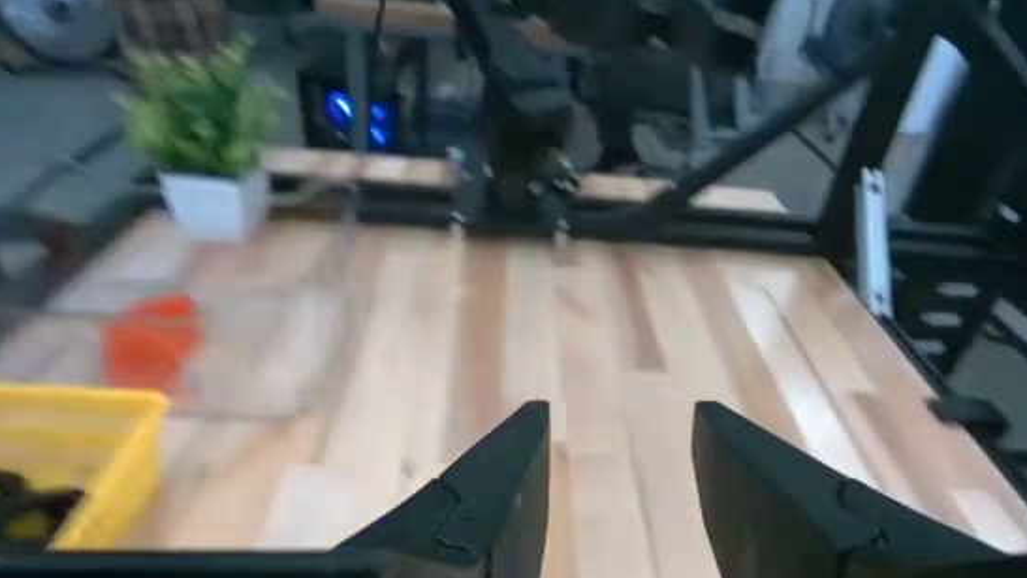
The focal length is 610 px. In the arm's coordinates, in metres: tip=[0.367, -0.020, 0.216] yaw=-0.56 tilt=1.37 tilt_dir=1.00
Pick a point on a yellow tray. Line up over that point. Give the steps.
Yellow tray: pixel (70, 435)
Where the gripper would land: below the image
Offset right in the image ≈ -0.278 m
Offset up in the image ≈ 0.169 m
Image right, in the arm's axes = (cos(yaw), sin(yaw)) = (cos(-0.56), sin(-0.56)) = (0.847, -0.531)
Image up, in the arm's axes = (-sin(yaw), cos(yaw)) = (0.531, 0.847)
Move = offset right × image right + offset up × image up = -0.278 × (0.847, -0.531) + 0.169 × (0.531, 0.847) = (-0.146, 0.291) m
New position = tip + move = (0.367, -0.020) + (-0.146, 0.291) = (0.221, 0.271) m
Distance to move = √((-0.146)² + 0.291²) = 0.326 m
Lined up already (within 0.02 m)? 0.326 ≥ 0.02, so no
